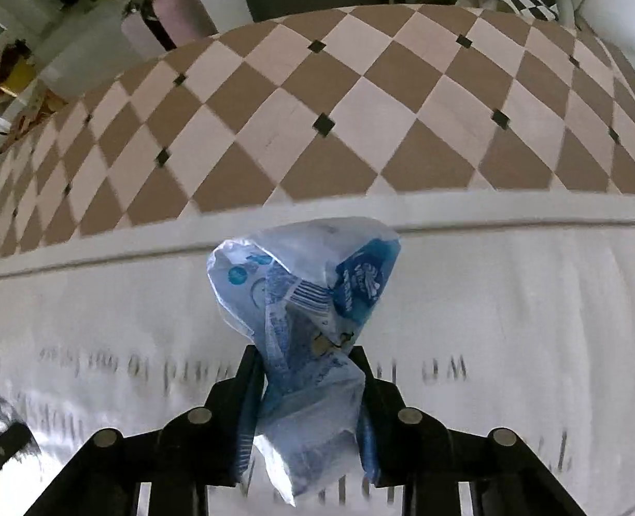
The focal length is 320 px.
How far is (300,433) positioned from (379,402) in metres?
0.028

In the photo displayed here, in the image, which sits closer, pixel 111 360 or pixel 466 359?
pixel 466 359

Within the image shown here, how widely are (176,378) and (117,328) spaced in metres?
0.056

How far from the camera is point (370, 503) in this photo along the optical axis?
12.9cm

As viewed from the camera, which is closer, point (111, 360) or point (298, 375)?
point (298, 375)

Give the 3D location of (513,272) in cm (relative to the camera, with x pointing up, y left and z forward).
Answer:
(-0.6, -10.4, 14.6)

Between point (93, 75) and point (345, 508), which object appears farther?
point (93, 75)

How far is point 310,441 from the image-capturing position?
0.091 m

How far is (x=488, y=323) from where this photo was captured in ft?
0.464

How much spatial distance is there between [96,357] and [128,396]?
0.039 meters

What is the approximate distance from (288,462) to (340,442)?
1.8cm

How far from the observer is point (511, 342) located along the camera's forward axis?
0.449 ft

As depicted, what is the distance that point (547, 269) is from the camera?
143 mm

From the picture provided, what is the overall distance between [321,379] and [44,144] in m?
0.390

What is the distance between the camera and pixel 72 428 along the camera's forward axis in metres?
0.165

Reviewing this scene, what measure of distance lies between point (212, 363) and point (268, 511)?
0.093 meters

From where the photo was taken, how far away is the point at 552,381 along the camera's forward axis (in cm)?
12.7

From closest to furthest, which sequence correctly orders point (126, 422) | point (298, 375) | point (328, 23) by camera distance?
1. point (298, 375)
2. point (126, 422)
3. point (328, 23)

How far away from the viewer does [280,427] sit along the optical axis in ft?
0.312

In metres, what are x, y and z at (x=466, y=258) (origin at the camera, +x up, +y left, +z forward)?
(0.000, -0.077, 0.153)

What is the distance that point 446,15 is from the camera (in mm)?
210

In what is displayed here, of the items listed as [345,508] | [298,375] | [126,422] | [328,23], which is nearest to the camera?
[298,375]

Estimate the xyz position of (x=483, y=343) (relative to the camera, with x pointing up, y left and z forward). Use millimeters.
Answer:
(-41, -83, 140)
